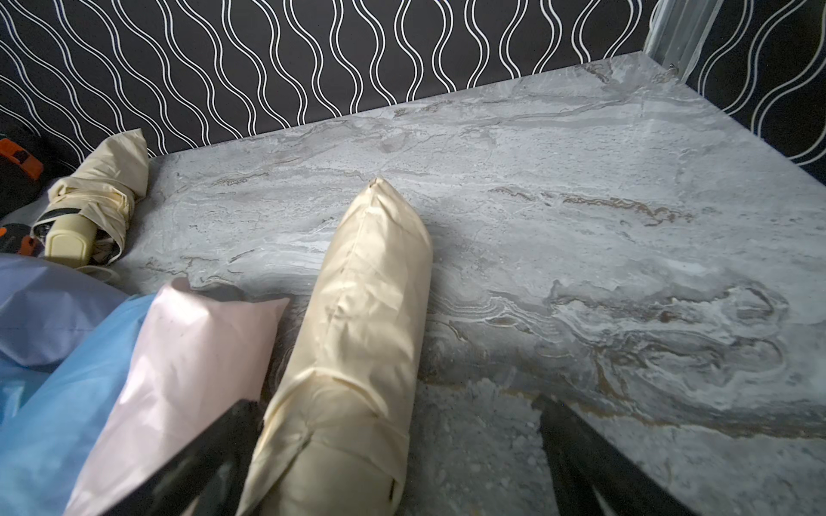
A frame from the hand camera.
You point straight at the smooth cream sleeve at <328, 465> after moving 2.4 cm to the left and 1.2 cm down.
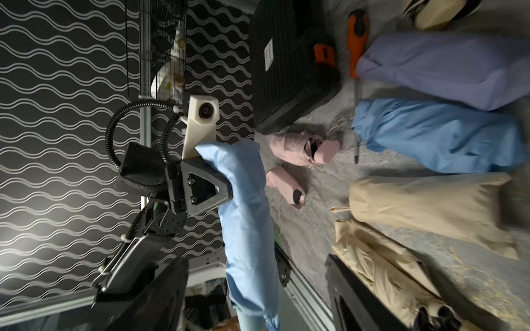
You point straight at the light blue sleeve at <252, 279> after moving 0.5 cm to the left and 10.0 cm down.
